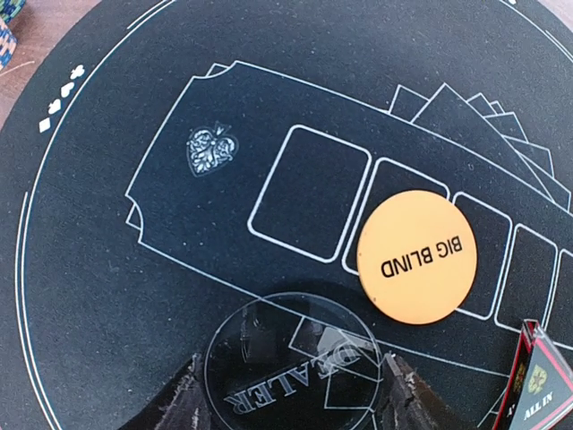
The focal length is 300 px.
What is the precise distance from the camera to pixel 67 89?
0.385 feet

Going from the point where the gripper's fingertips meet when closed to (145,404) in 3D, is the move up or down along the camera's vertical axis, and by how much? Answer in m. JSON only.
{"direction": "down", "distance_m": 0.018}

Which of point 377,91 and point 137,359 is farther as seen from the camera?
point 377,91

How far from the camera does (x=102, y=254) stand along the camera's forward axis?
0.101 meters

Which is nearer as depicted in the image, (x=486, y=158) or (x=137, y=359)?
(x=137, y=359)

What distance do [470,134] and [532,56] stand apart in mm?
100

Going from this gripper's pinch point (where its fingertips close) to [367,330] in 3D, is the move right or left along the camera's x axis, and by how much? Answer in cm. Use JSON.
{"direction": "right", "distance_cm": 2.5}

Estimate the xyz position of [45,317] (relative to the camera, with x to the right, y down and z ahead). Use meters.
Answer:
(-0.104, 0.044, 0.094)

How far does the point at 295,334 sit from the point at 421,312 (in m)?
0.045

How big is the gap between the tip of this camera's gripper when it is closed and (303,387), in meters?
0.007

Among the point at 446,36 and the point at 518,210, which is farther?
the point at 446,36

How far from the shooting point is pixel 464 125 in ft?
0.387

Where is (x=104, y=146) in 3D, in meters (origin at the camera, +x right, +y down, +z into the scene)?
(-0.080, -0.028, 0.111)

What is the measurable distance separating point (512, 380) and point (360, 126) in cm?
12.8

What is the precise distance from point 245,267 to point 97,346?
6.9 cm

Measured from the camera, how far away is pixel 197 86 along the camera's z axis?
11.8 cm

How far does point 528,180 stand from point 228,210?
0.448 ft

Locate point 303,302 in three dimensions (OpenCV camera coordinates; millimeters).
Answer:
(4, 30, 101)

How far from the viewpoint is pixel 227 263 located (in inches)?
4.04

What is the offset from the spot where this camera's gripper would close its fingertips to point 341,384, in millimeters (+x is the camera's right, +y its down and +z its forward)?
(16, 6, 2)

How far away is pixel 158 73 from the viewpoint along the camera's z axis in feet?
0.390

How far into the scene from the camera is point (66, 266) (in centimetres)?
10.0

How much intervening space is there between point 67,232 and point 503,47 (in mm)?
247

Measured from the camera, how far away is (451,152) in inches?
4.52

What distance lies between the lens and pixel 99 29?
0.416 ft
